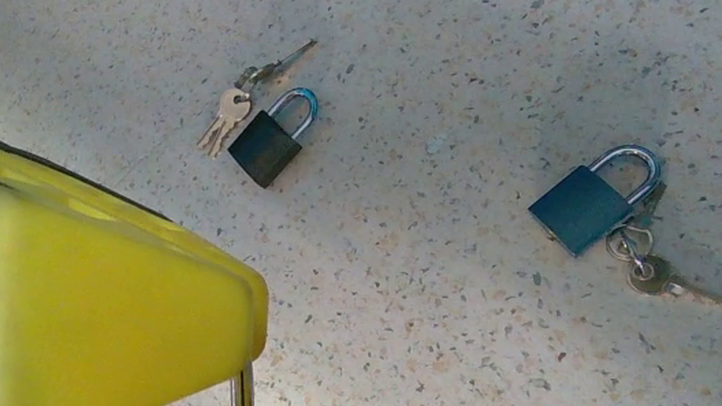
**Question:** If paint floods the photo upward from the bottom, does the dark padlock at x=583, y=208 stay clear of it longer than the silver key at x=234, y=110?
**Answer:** no

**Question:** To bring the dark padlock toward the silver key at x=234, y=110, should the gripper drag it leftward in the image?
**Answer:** yes

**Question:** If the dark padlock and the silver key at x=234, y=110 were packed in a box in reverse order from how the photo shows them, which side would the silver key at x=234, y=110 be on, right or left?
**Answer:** right

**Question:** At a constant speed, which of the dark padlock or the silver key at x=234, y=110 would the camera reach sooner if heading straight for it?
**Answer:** the dark padlock

